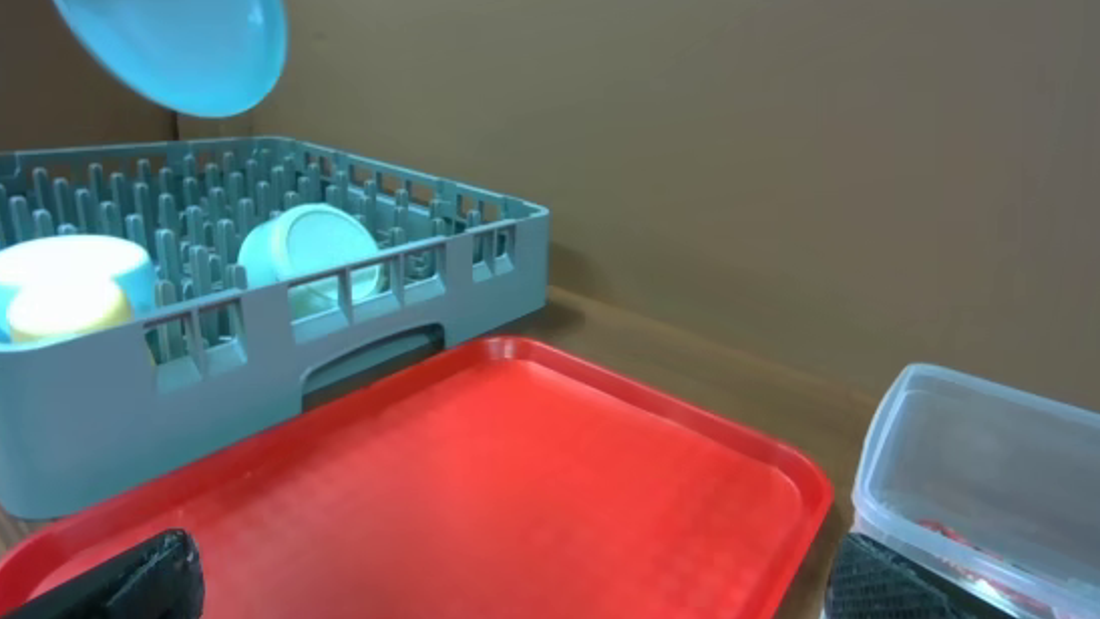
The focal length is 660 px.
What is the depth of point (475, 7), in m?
0.712
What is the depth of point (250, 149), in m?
0.852
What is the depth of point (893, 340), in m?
0.553
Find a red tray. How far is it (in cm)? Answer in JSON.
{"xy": [505, 525], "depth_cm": 37.6}
